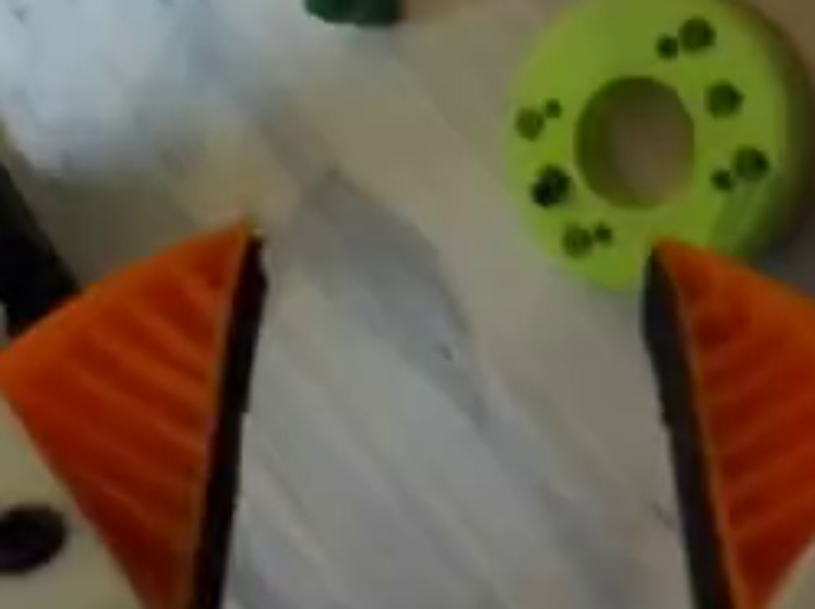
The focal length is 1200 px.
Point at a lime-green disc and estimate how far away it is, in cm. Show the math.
Position in the image: (672, 50)
Edge pixels: (508, 171), (807, 85)
Apparent size = √((807 − 508)² + (171 − 85)²) = 311 px
True size ≈ 8.8 cm
Depth = focal length × true size / apparent size = 1200 × 8.8 / 311 = 34.0 cm
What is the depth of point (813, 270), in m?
0.327
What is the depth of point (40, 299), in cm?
52.8
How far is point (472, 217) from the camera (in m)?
0.393
